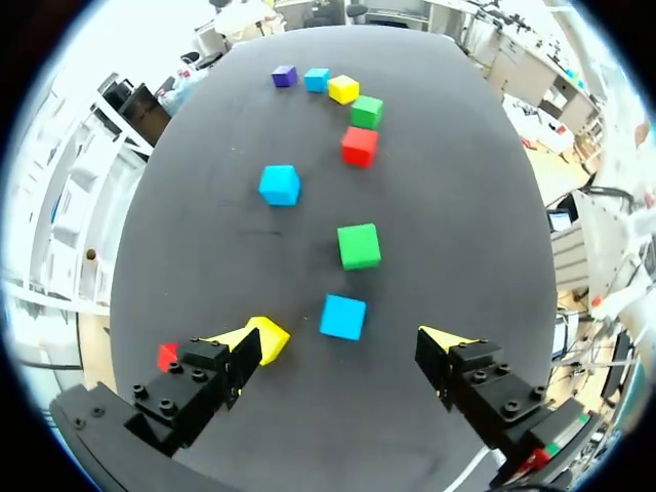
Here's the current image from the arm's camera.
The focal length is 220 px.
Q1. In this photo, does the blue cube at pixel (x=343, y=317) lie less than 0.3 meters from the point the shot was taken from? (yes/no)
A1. yes

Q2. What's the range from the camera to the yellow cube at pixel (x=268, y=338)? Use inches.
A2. 6.3

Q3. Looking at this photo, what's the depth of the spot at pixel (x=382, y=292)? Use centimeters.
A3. 18.8

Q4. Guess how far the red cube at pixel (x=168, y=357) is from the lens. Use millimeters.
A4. 153

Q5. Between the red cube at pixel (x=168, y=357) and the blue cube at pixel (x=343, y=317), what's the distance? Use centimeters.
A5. 19.2

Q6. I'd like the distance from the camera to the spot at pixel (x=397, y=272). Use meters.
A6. 0.192

